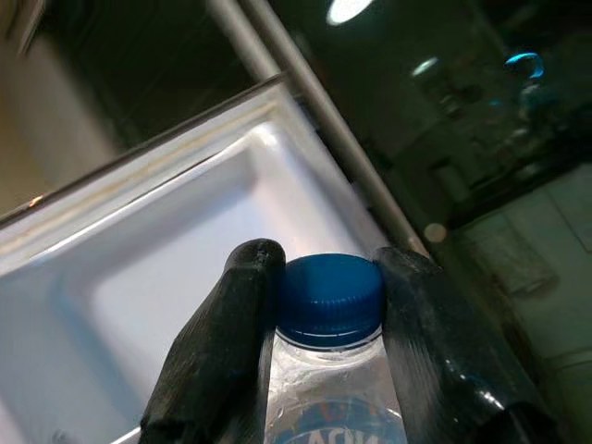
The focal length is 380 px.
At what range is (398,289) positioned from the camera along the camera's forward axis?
82 mm

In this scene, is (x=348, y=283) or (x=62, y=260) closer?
(x=348, y=283)

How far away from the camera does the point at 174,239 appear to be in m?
0.301

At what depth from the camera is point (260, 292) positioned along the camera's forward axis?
0.075 m

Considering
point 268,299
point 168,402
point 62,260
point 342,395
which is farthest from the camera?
point 62,260

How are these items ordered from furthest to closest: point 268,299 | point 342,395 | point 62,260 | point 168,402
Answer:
point 62,260 → point 342,395 → point 268,299 → point 168,402

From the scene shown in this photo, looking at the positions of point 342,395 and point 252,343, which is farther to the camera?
point 342,395

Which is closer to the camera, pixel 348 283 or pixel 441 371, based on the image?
pixel 441 371

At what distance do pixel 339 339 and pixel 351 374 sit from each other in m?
0.022

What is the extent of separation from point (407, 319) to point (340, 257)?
0.099 feet

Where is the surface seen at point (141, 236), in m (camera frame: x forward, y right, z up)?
(0.295, -0.124, -0.011)

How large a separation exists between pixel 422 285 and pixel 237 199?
25.1cm

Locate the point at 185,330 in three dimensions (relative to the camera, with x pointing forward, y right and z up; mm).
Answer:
(68, -21, -20)

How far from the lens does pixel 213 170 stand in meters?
0.306

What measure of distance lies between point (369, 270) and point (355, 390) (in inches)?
1.47

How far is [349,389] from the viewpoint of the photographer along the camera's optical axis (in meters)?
0.106

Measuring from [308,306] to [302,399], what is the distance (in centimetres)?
4.6

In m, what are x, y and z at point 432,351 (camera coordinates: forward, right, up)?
(0.061, 0.022, -0.021)

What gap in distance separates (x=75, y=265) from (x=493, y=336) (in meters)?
0.299

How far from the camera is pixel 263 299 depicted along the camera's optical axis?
7.4cm

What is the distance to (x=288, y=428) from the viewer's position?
114mm

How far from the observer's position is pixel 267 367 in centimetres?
7.3

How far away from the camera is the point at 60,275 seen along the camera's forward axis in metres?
0.280
